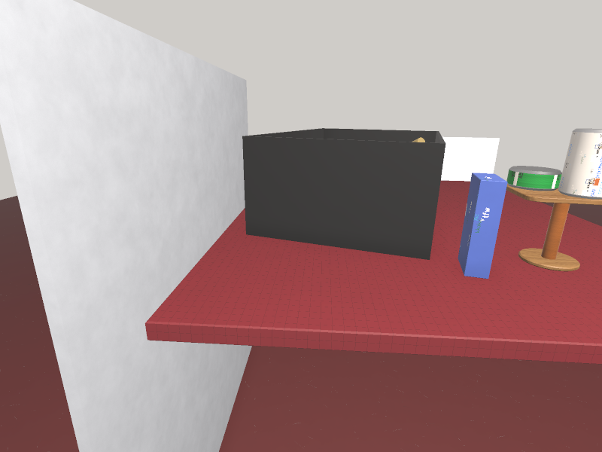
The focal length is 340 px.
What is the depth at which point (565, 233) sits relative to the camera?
0.832m

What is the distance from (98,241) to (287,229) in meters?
0.362

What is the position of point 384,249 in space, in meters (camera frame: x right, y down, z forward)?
(0.167, 0.048, 0.693)

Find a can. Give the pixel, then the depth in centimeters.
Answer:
(533, 178), 62.2 centimeters

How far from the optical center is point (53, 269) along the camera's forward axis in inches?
17.13

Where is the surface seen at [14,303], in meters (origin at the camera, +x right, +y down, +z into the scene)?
(-1.788, 0.482, 2.152)

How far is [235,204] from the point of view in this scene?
1.341 meters

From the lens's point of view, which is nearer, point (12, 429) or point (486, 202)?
point (486, 202)

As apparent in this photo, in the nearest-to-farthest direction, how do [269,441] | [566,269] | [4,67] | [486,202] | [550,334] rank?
1. [4,67]
2. [550,334]
3. [486,202]
4. [566,269]
5. [269,441]

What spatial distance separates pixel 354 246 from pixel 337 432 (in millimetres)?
946

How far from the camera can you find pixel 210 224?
1.047 metres

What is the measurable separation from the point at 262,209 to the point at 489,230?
1.455 feet

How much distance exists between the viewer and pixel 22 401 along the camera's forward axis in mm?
1421

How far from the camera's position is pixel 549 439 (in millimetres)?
1288

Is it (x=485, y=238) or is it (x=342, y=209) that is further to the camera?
(x=342, y=209)

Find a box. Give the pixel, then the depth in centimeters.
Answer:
[481,224], 56.9 centimeters

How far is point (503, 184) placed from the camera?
543mm

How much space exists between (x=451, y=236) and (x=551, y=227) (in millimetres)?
199

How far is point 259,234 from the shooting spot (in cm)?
78.3
